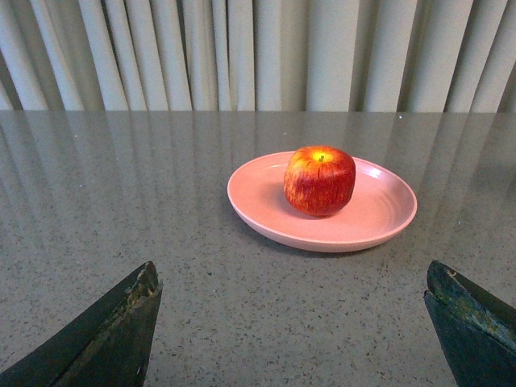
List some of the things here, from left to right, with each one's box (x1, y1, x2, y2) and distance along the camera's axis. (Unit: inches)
- white curtain: [0, 0, 516, 113], 25.8 in
- pink plate: [227, 152, 417, 252], 13.7 in
- red apple: [284, 145, 356, 217], 11.6 in

